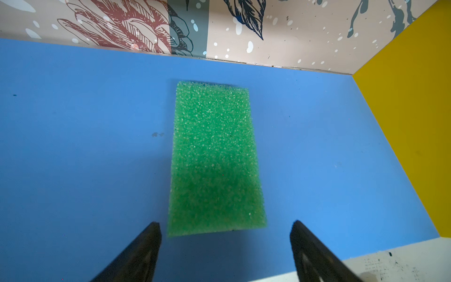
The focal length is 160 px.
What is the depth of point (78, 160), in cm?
11.8
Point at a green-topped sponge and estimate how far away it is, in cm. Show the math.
Location: (214, 158)
Edges: (217, 84), (217, 232)
Apparent span = 232 - 84 = 148 px
Physical span ~ 11.5 cm
Depth = focal length * physical span / apparent span = 160 * 11.5 / 148 = 12.4 cm
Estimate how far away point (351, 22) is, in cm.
39.2
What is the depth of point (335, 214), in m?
0.143
